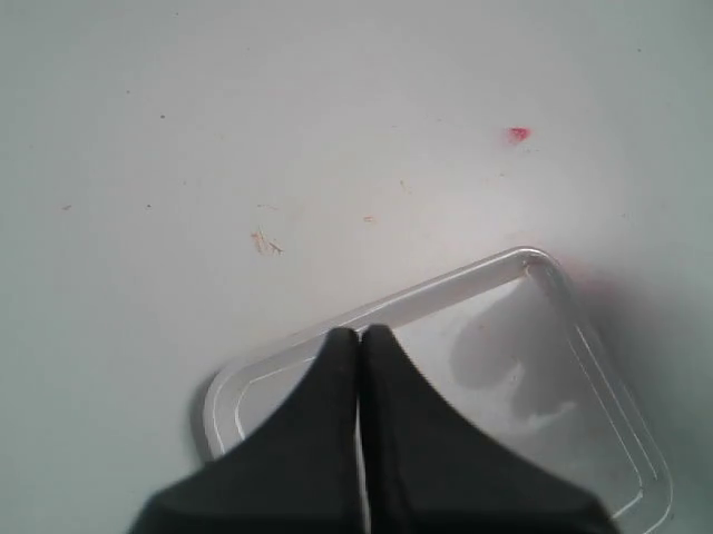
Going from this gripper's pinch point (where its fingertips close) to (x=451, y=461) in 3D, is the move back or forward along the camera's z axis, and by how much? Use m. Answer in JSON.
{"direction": "back", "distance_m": 0.054}

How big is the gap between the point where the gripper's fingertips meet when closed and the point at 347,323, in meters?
0.228

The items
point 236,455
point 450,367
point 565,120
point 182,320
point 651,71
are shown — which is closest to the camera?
point 236,455

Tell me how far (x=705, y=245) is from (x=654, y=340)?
11.3cm

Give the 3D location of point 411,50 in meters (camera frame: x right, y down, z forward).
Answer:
(0.047, -0.158, 0.454)

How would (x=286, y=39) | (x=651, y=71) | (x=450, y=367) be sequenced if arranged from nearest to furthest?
(x=450, y=367)
(x=286, y=39)
(x=651, y=71)

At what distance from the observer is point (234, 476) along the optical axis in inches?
2.42

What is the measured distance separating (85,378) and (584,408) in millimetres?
311

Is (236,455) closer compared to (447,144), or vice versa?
(236,455)

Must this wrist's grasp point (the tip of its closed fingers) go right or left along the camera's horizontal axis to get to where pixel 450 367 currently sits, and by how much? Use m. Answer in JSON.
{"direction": "right", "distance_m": 0.061}

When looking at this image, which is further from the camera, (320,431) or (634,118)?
(634,118)

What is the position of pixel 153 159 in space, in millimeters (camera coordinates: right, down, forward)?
(-130, -53, 355)

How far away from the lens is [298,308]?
0.347m

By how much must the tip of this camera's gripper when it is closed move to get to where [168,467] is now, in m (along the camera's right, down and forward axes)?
(-0.100, 0.088, 0.173)

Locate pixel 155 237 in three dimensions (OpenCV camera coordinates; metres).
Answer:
(-0.122, -0.003, 0.337)

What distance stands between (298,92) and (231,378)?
213mm

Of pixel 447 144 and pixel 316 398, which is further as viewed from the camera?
pixel 447 144

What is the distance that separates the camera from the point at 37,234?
31.8 cm

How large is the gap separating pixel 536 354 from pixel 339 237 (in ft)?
0.516

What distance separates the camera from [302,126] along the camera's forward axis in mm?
398

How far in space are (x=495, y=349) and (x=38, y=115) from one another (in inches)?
12.94

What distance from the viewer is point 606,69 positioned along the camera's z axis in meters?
0.514

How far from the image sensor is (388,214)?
39.3cm

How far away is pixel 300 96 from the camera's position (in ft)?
1.333

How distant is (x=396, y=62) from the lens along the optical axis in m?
0.445

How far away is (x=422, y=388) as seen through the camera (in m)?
0.089

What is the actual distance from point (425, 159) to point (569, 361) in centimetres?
17.8
